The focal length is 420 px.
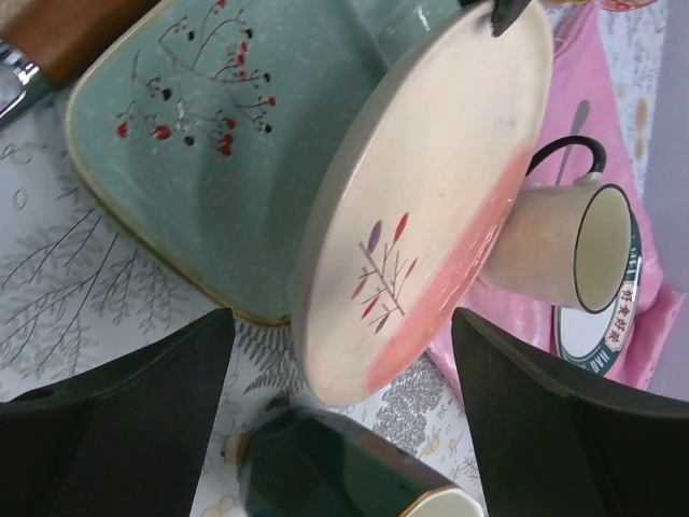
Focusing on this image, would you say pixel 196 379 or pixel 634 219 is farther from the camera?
pixel 634 219

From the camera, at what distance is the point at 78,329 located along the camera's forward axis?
0.596 ft

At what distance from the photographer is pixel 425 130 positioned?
158 mm

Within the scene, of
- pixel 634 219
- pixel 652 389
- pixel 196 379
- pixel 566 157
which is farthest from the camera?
pixel 652 389

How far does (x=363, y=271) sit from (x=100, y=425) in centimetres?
11.3

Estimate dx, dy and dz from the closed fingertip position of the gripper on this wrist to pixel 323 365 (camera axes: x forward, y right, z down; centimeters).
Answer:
(2.7, -0.8, 2.4)

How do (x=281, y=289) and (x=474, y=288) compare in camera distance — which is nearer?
(x=281, y=289)

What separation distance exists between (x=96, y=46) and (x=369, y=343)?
0.169m

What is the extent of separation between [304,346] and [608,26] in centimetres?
48.2

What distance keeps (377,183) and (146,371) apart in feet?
0.302

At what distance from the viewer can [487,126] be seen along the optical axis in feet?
0.672

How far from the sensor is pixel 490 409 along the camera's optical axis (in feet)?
0.352

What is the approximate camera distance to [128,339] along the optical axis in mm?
194

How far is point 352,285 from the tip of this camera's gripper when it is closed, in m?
0.021

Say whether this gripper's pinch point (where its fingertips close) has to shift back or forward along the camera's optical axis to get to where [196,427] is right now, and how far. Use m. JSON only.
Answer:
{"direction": "back", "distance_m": 0.037}

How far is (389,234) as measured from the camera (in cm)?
17.3

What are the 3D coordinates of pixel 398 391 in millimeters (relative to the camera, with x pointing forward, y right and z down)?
(309, 39, 94)

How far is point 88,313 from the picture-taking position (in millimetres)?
183

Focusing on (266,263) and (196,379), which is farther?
(266,263)

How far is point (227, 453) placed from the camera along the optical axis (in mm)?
232

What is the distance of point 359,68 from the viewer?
0.220 metres

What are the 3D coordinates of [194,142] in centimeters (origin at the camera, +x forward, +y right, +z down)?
(18.0, -6.4, -5.2)

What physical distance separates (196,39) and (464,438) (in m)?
0.354

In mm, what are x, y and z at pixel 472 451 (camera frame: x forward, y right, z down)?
(376, 114, 169)

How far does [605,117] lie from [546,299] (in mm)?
253

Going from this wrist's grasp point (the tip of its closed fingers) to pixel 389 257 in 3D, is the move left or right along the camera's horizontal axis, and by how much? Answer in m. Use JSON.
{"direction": "right", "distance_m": 0.021}

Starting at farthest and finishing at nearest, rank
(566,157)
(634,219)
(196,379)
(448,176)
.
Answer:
(634,219) → (566,157) → (448,176) → (196,379)
